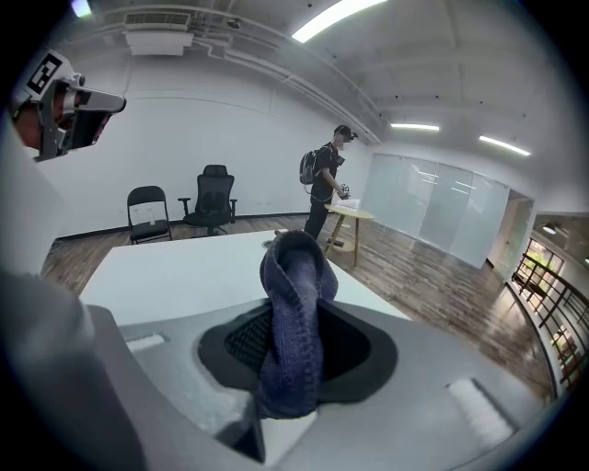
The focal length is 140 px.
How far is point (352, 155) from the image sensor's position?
10.993ft

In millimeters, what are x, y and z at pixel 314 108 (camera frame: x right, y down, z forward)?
(308, -2677, 2327)

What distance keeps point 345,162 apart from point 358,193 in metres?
1.146

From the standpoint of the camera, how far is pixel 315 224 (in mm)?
1608

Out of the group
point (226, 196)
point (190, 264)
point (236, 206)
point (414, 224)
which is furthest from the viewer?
point (414, 224)

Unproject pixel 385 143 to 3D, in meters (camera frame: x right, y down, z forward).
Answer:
(2.528, -2.704, 3.316)

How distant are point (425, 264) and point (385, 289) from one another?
140.4 cm

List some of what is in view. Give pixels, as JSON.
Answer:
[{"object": "small disc", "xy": [270, 242]}]

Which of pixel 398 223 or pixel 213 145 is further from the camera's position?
pixel 398 223

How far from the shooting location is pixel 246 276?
0.879ft

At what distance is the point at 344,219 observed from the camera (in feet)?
11.624

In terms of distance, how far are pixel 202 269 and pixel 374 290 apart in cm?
147.1

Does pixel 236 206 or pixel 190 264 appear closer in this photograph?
pixel 190 264

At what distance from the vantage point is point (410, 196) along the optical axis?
10.134 feet

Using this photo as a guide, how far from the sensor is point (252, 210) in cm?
260.3

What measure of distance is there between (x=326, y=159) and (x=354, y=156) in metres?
2.803

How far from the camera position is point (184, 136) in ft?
4.583

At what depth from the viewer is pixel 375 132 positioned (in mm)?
3323
